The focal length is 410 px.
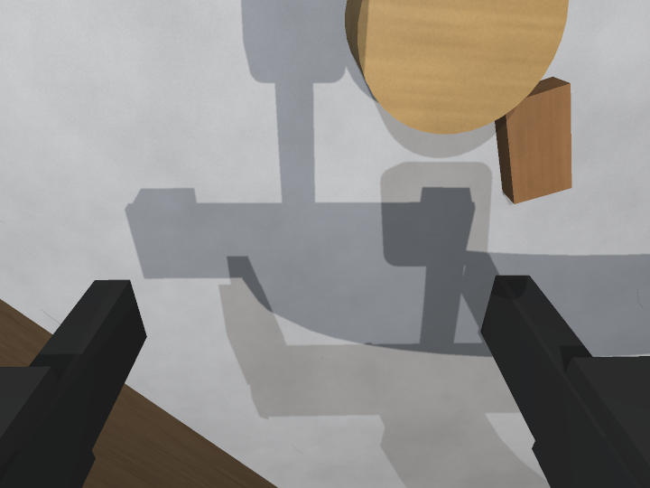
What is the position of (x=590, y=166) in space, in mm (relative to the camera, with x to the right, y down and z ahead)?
(138, -40, 212)

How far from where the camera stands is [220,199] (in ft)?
0.717

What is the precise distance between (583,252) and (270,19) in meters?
0.213

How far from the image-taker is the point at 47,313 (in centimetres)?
25.9

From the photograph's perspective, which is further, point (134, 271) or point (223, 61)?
point (134, 271)

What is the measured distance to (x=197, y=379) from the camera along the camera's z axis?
0.293m

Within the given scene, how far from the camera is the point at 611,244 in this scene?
238mm

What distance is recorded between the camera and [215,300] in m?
0.255

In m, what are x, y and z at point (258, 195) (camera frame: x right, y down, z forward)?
(-0.035, -0.026, 0.218)

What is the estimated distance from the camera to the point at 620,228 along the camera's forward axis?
23.2cm

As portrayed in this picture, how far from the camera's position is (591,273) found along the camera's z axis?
0.249 metres

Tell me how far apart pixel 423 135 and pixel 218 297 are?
0.503ft

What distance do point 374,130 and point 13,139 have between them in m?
0.176

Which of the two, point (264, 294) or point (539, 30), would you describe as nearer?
point (539, 30)

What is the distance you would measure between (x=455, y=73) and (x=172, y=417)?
4.794ft

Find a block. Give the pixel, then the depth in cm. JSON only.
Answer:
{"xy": [536, 143], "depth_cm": 18.9}

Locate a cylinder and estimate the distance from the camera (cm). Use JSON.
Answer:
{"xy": [453, 56], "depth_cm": 12.3}

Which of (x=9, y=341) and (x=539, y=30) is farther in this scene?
(x=9, y=341)

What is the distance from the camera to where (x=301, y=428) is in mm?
326
